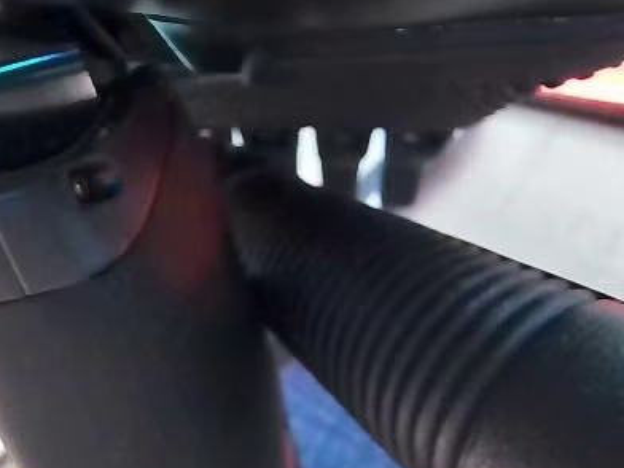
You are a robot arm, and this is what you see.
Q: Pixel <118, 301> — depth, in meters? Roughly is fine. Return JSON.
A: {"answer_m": 0.06}
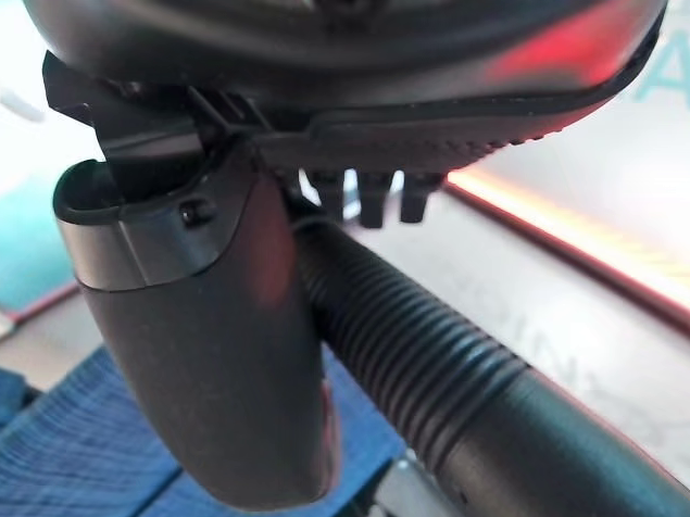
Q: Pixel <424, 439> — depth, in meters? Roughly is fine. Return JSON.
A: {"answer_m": 0.06}
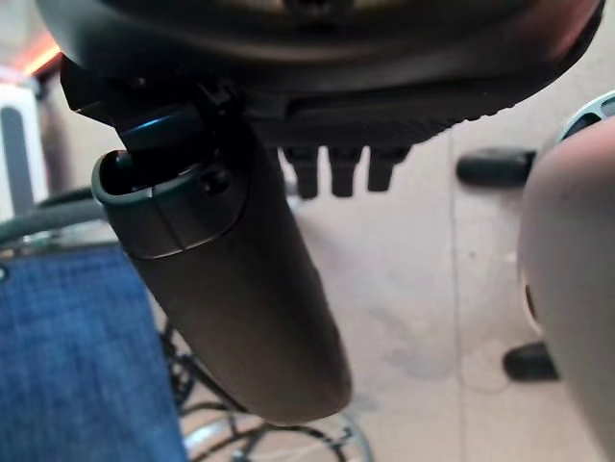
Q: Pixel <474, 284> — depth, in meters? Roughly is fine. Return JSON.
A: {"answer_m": 0.59}
